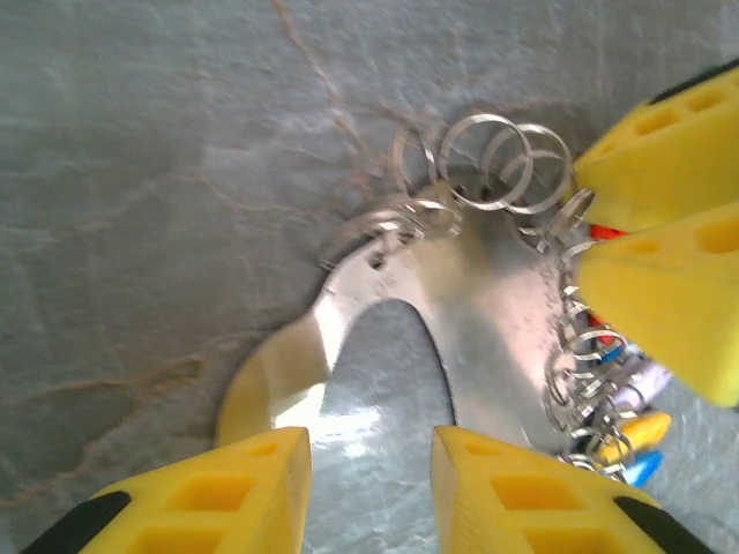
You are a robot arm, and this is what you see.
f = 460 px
Tell me the distance between the camera and the surface at column 278, row 292. 9.8 cm.
The surface at column 89, row 84 is how far from the camera? 7.5 cm.
If I'm looking through this camera, how far away is the surface at column 23, row 402? 7.8 cm.
Looking at this photo, what's the depth of the surface at column 152, row 180? 8.2 cm.
How far is the surface at column 239, row 322 from where the picture was taken? 9.5 cm.
What's the distance to the surface at column 200, row 277 from the camera position? 8.9 cm.
the surface at column 301, row 442 further than 5 cm from cam
Write 1 for yes and 0 for no. 1
